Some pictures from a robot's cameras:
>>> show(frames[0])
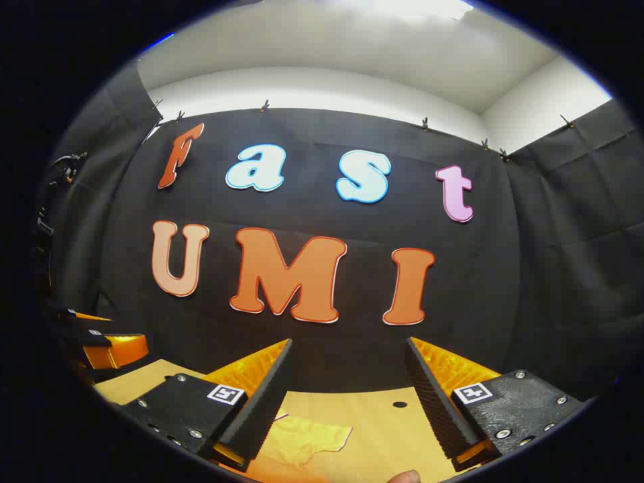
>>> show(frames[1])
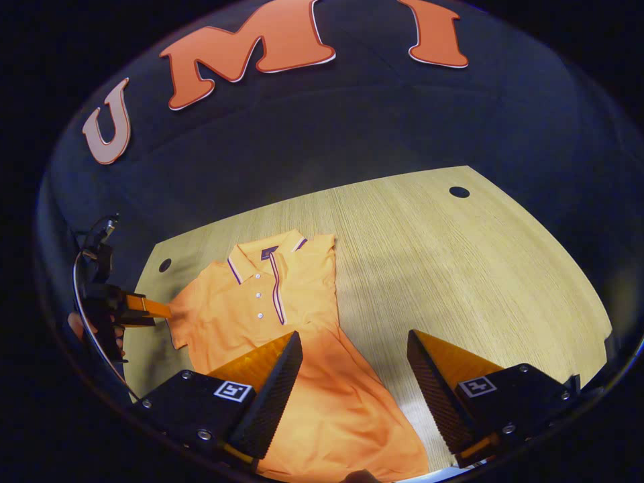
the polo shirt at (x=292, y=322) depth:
29.2 cm
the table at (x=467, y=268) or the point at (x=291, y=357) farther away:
the table at (x=467, y=268)
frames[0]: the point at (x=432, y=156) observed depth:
75.3 cm
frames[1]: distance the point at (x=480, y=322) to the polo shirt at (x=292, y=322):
27.2 cm
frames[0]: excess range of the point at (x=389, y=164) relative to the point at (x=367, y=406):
23.9 cm
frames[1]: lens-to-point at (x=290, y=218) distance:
50.8 cm
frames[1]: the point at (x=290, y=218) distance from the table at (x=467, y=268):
39.6 cm
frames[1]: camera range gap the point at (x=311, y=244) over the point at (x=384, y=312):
12.0 cm
